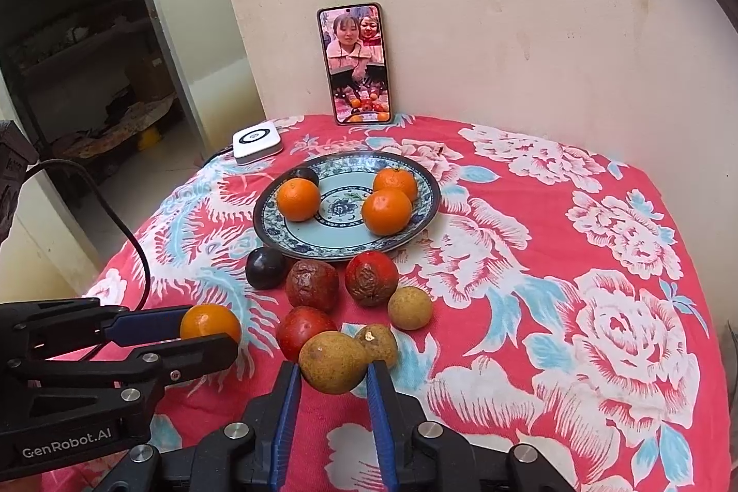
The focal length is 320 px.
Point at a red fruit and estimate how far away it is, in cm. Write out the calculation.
Pixel: (370, 280)
Opposite edges: (352, 296), (390, 258)
Apparent span = √((390 − 352)² + (296 − 258)²) = 54 px
True span ≈ 3.0 cm
Distance = focal length × true span / apparent span = 320 × 3.0 / 54 = 17.8 cm
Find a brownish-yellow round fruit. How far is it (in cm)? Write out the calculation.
Pixel: (333, 361)
Opposite edges: (309, 339), (356, 385)
Apparent span = √((356 − 309)² + (385 − 339)²) = 66 px
True span ≈ 2.5 cm
Distance = focal length × true span / apparent span = 320 × 2.5 / 66 = 12.1 cm
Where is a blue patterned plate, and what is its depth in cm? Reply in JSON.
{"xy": [335, 233], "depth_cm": 23.2}
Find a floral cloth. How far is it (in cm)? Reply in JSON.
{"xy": [583, 352], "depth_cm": 13.9}
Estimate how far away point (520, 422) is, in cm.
12.6
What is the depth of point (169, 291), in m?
0.23
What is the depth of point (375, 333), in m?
0.15
